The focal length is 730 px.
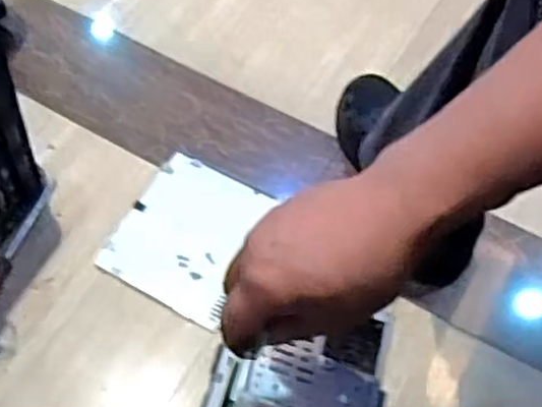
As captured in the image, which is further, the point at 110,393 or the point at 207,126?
the point at 207,126

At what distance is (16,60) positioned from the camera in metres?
0.93

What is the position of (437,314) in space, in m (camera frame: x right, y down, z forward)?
(0.177, 0.120, 0.799)

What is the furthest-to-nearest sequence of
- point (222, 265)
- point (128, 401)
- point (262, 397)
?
point (222, 265), point (128, 401), point (262, 397)

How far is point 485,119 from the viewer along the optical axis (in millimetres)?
360

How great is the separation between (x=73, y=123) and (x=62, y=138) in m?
0.03

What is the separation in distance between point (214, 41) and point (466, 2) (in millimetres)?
357

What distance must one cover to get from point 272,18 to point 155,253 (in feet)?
1.30

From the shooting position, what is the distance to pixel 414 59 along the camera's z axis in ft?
3.26

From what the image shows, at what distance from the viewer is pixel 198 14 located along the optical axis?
3.289 ft

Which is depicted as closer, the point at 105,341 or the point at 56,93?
the point at 105,341

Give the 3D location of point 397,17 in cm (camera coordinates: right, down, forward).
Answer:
(17.2, -25.6, 104.9)

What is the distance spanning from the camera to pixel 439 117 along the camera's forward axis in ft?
1.23

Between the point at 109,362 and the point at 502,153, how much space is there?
1.670 feet

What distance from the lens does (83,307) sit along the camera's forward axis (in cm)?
76.2

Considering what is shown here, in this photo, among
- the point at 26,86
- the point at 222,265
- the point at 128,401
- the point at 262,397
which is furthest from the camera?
the point at 26,86

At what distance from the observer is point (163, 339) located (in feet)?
2.48

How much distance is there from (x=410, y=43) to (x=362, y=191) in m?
0.68

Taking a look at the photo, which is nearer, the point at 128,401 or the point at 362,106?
the point at 128,401

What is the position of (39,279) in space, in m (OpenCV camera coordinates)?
(-0.255, 0.083, 0.779)

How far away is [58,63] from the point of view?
942 millimetres

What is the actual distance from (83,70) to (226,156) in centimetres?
22.5

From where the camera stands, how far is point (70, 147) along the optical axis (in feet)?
2.88
